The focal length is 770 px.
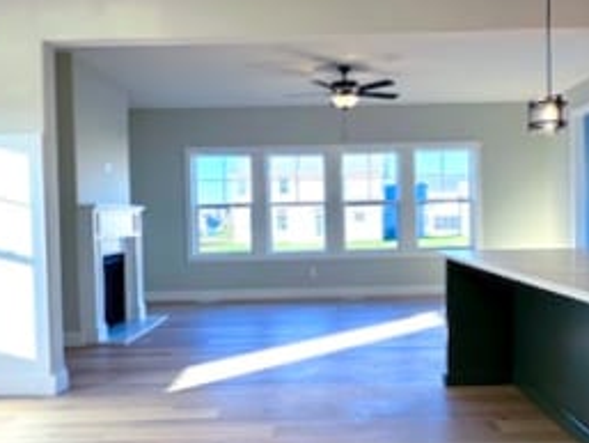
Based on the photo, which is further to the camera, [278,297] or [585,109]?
[278,297]

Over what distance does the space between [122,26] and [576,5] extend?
2958 mm

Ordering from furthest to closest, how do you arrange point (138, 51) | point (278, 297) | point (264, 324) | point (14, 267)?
point (278, 297)
point (264, 324)
point (138, 51)
point (14, 267)

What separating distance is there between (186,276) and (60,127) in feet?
13.7

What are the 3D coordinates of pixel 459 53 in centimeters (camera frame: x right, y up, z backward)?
(162, 162, -760)

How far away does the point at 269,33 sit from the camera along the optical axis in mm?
5190

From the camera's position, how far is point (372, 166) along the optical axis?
1120 centimetres

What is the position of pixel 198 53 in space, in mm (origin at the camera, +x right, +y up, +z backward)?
(-873, 1521, -7276)

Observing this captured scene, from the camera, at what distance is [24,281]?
5215 millimetres

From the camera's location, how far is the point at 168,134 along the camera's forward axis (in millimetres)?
11150

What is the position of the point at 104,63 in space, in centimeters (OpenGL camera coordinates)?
(-184, 152, -773)

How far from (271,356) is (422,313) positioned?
3.06 meters

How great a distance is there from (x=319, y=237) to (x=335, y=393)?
633cm

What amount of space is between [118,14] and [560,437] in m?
3.77

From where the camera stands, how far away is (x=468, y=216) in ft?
36.4

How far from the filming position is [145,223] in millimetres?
11153

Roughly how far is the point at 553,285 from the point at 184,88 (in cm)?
741

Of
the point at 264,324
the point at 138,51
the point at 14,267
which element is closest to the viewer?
the point at 14,267

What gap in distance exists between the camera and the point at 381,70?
8456mm

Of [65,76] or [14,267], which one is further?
[65,76]

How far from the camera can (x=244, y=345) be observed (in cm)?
704

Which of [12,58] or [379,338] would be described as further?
[379,338]

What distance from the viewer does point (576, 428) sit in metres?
3.73
